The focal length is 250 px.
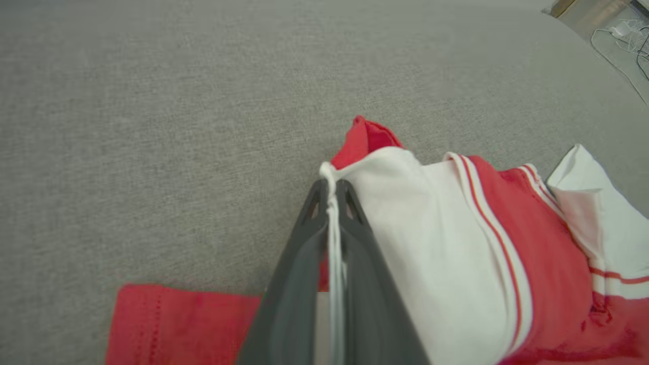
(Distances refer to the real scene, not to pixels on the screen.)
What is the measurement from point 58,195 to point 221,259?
8.0 cm

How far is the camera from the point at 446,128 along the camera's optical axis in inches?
7.31

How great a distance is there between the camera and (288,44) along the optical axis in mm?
191

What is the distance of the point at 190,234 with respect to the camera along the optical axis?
0.113 metres

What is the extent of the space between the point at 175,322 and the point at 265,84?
0.138 metres

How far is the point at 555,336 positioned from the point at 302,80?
0.662ft

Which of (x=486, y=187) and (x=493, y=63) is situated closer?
(x=486, y=187)

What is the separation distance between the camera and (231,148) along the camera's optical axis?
0.137 meters

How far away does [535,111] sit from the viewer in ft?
0.756

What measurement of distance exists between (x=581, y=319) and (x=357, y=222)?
146mm

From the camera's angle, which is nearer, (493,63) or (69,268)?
(69,268)

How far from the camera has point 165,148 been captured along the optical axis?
128 millimetres

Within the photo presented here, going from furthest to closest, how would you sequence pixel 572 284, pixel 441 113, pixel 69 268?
pixel 441 113 → pixel 572 284 → pixel 69 268

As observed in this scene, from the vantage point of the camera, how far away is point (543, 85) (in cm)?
26.1

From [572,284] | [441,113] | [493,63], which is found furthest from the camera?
[493,63]

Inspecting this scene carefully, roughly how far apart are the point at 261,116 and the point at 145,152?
0.210ft

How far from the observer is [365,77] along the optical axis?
190mm

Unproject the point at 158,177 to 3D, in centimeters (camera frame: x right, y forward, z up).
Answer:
(-8.1, 12.1, -0.1)

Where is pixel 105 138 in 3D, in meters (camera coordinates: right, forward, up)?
(-0.112, 0.124, 0.019)

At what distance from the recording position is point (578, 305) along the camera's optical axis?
12.4 centimetres

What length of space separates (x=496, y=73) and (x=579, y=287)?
204mm

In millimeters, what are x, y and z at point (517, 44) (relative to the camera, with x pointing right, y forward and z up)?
(238, 294, 160)

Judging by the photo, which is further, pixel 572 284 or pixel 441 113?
pixel 441 113
